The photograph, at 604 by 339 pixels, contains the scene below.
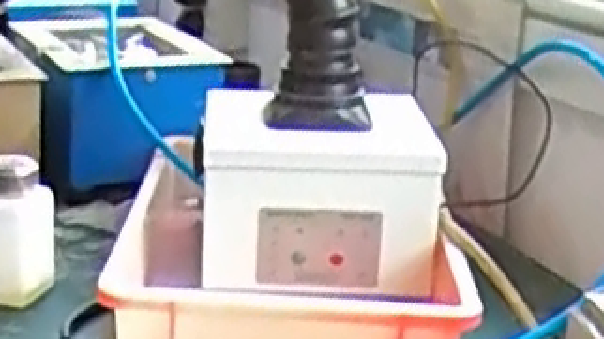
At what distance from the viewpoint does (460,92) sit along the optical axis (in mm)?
1068

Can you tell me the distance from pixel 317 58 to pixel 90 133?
0.256m

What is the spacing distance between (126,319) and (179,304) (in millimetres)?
38

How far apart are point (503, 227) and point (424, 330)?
0.927 feet

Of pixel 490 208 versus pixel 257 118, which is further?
pixel 490 208

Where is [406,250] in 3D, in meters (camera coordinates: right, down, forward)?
(0.075, 0.058, 0.887)

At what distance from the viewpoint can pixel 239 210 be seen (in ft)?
2.915

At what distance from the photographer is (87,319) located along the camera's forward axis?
845 mm

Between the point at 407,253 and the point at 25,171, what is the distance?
0.935 feet

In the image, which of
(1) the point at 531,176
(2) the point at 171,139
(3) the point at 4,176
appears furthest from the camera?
(2) the point at 171,139

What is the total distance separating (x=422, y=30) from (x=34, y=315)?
1.514ft

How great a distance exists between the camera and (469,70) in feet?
3.470

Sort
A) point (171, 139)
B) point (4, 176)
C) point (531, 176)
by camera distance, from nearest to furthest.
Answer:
point (4, 176)
point (531, 176)
point (171, 139)

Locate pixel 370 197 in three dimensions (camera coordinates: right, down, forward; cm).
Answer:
(4.9, 2.0, 87.5)

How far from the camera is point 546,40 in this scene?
100.9cm

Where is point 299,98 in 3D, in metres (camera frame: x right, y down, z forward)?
(-0.002, -0.054, 0.927)

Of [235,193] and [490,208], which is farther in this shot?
[490,208]

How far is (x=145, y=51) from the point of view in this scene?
3.800 ft

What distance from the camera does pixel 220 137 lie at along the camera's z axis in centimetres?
89.6

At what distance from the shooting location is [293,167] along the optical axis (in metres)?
0.874

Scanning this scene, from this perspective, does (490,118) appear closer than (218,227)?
No

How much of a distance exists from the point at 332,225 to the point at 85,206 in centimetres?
31.0

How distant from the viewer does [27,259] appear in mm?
879
